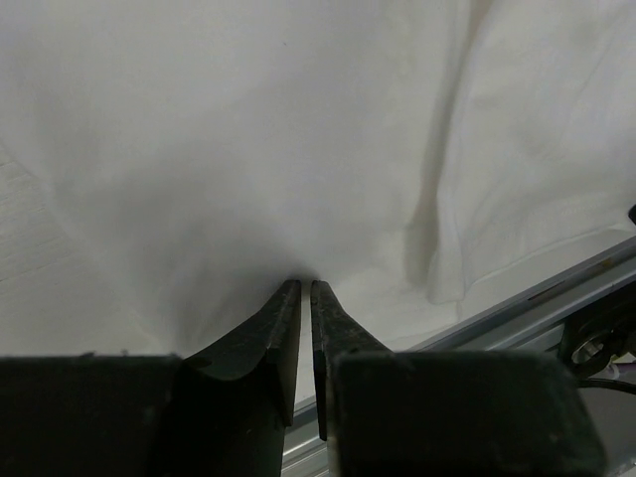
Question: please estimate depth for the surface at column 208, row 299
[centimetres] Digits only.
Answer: 13.8

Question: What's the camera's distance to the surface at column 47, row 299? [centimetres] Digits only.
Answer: 11.7

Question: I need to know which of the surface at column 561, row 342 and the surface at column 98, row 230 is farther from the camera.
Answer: surface at column 561, row 342

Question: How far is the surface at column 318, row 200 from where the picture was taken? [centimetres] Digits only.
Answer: 13.3

